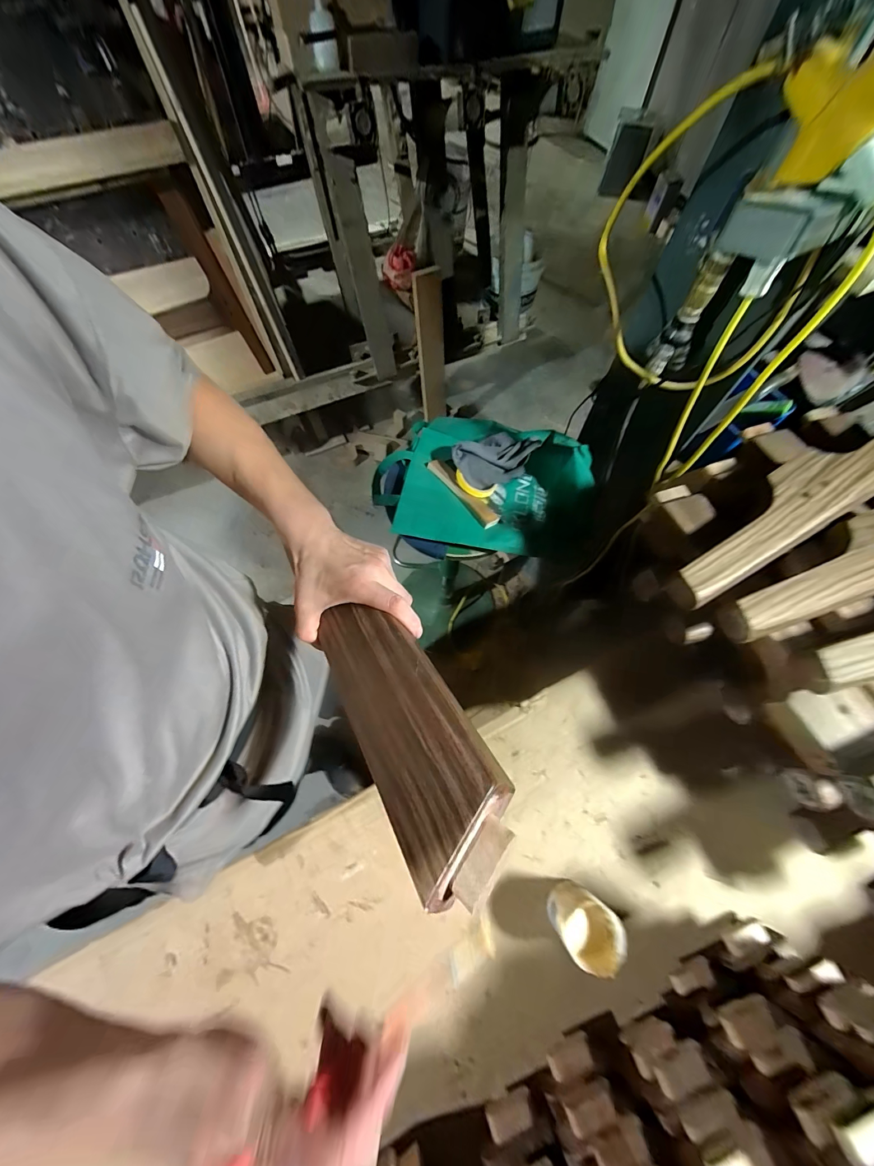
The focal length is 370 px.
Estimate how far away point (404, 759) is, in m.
0.284
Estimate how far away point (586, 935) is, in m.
0.405
